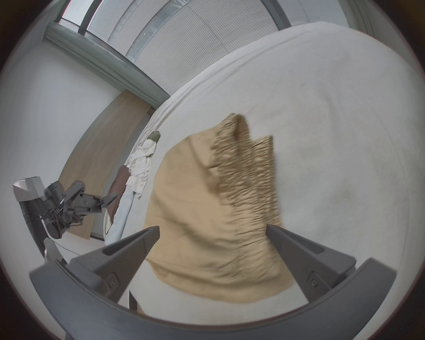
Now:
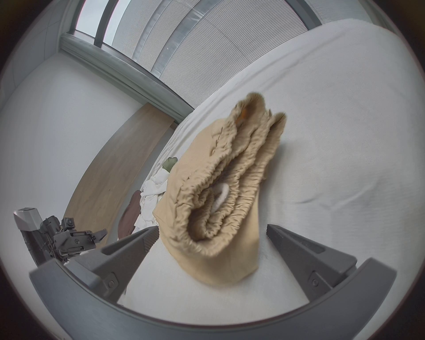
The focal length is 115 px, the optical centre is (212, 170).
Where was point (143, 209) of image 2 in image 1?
[134, 169]
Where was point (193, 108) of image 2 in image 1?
[169, 95]
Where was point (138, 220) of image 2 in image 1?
[130, 179]
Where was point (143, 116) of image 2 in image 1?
[122, 102]
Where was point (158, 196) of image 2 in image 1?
[147, 158]
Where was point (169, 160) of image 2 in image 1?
[153, 133]
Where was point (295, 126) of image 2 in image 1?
[227, 100]
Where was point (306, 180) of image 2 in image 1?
[224, 117]
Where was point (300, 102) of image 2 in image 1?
[233, 88]
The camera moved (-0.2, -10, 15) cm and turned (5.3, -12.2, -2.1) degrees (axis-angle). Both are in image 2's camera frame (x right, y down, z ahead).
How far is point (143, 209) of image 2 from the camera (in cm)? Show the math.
Same point in image 1: (134, 169)
Lens distortion: too large to triangulate
Depth ≈ 33.4 cm
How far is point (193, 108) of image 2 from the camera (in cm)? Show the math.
Same point in image 1: (169, 95)
Lens distortion: too large to triangulate
Depth ≈ 114.7 cm
